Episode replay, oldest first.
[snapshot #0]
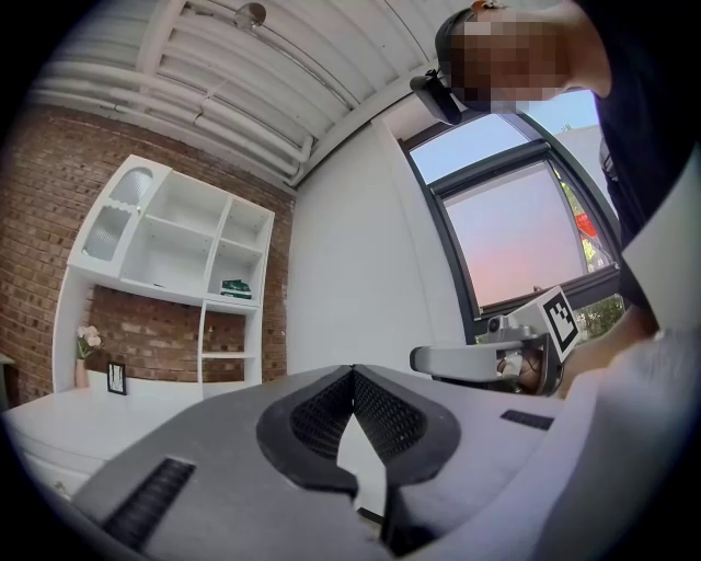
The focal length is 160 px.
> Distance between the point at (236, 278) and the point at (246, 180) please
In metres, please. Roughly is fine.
About 1.1 m.
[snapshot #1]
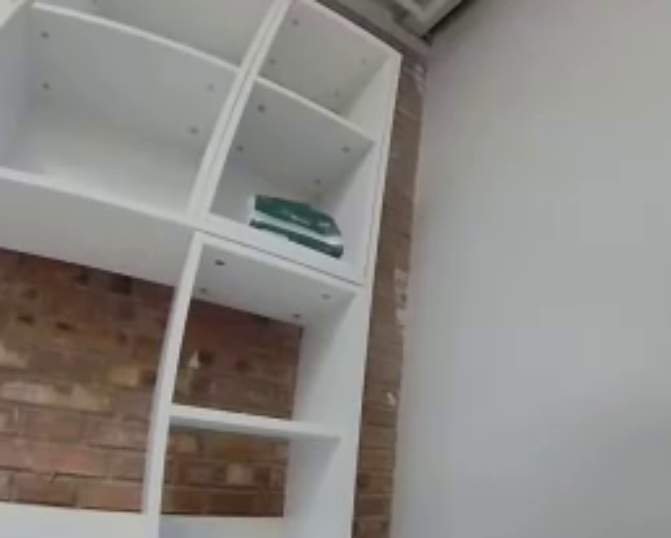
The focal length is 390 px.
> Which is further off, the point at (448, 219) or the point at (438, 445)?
The point at (448, 219).
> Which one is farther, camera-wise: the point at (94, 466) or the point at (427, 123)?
The point at (427, 123).
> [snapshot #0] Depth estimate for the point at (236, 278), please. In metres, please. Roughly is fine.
About 1.0 m.
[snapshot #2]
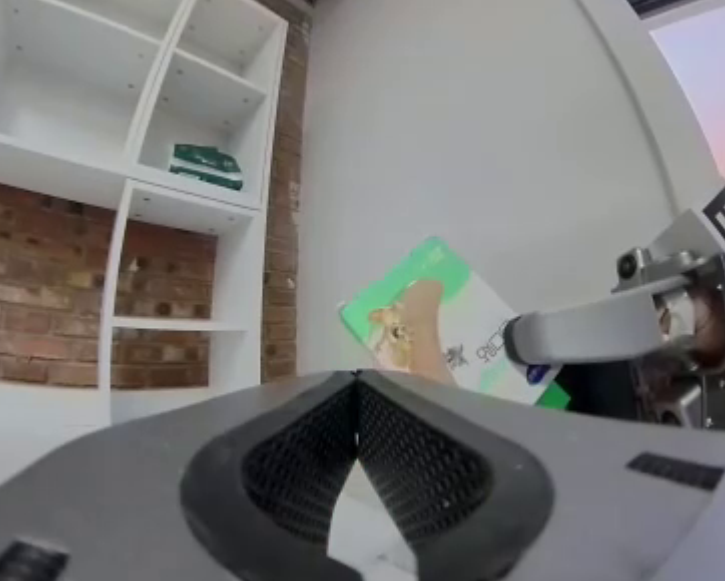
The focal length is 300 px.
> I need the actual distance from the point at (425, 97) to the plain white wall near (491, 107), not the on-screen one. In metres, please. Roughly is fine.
About 0.2 m.
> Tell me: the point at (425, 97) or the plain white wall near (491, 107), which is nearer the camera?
The plain white wall near (491, 107).
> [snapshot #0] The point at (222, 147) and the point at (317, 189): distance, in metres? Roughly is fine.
About 1.0 m.
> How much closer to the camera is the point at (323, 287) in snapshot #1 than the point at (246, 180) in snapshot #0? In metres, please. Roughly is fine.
0.6 m.
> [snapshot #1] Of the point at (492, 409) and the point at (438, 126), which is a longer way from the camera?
The point at (438, 126).
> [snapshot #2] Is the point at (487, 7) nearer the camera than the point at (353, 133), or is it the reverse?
The point at (487, 7).
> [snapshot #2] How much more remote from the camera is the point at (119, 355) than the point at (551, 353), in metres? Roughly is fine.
About 0.5 m.
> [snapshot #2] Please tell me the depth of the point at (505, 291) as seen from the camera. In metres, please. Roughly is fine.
About 0.6 m.
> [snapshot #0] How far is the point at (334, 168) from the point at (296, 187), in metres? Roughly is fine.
About 0.7 m.
